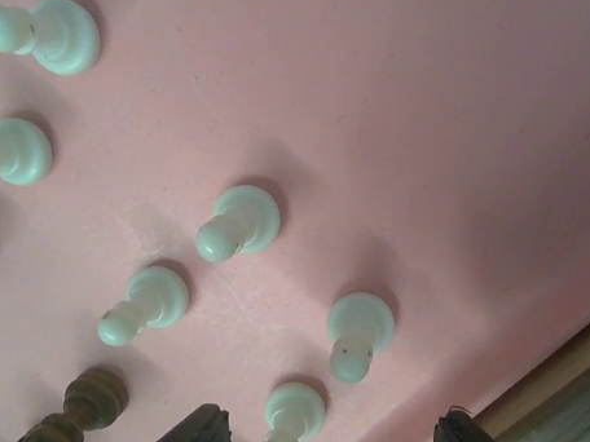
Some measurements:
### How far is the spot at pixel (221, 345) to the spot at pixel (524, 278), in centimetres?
about 7.5 cm

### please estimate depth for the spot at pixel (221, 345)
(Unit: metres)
about 0.130 m

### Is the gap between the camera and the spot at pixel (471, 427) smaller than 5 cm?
no

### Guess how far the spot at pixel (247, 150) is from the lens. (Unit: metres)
about 0.115 m

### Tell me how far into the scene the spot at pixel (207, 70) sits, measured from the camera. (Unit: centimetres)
about 11.3 cm

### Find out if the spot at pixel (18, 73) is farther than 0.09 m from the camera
yes

